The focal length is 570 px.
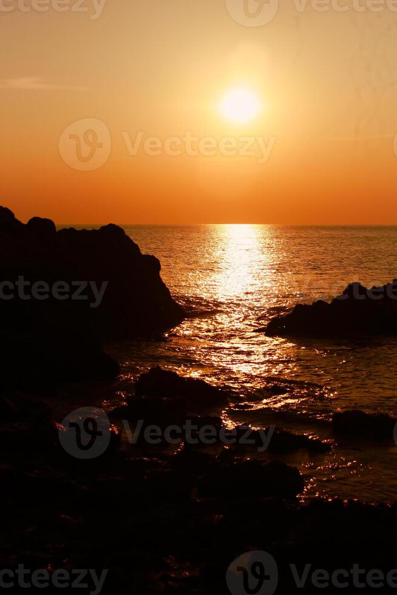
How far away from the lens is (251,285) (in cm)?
6344

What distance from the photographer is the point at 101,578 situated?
8648mm

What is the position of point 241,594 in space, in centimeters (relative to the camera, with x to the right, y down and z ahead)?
(65, 443, 852)

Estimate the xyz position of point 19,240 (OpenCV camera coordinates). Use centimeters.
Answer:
(-862, -276, 2755)

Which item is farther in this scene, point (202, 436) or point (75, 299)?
point (75, 299)

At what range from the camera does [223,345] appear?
96.4ft

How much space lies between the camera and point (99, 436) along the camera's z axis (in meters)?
14.1

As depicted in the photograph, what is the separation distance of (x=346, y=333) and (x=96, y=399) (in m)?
17.2

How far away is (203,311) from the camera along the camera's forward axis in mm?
41875

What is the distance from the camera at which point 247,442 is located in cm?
1471

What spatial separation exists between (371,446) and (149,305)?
2064 cm

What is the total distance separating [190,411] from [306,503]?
666 cm

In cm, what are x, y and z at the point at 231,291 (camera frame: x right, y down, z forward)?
(324, -56, 5591)

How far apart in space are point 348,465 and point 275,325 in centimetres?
1998

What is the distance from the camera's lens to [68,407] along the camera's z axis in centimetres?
1769

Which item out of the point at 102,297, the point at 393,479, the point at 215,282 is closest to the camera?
the point at 393,479

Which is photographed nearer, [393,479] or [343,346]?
[393,479]

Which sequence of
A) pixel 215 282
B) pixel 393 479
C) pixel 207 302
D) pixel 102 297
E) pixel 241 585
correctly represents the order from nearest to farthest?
1. pixel 241 585
2. pixel 393 479
3. pixel 102 297
4. pixel 207 302
5. pixel 215 282

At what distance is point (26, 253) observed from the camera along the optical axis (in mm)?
25703

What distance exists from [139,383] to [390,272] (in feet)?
205

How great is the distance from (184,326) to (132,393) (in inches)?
608

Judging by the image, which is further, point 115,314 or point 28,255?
point 115,314

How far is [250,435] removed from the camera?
15.1 meters
